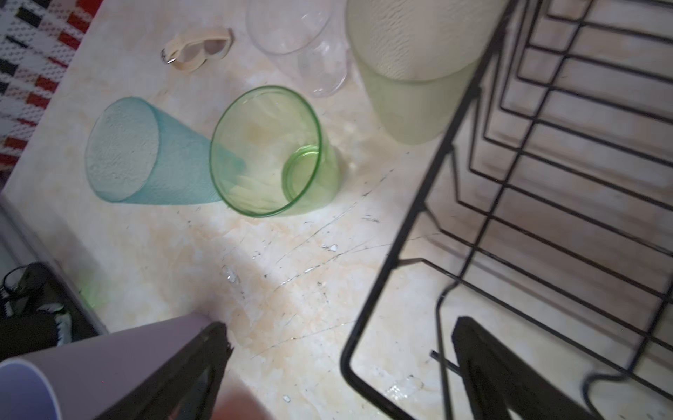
<question>From the jaws, how far left or right is the green cup located at (286, 180)?
1) right 5.5cm 2) left 5.5cm</question>
<answer>2</answer>
<question>Can you see if the tan strap is left of the fingertips?
1) No 2) Yes</question>
<answer>2</answer>
<question>What is the depth gap between the gripper fingertips and the green cup located at (286, 180), along the approach direction only?
1) 17.2cm 2) 71.4cm 3) 35.1cm 4) 8.5cm</question>
<answer>1</answer>
<question>If the gripper moves 65cm in the direction it points, is it still short of the tan strap, or not?
1) Yes 2) No</question>
<answer>2</answer>
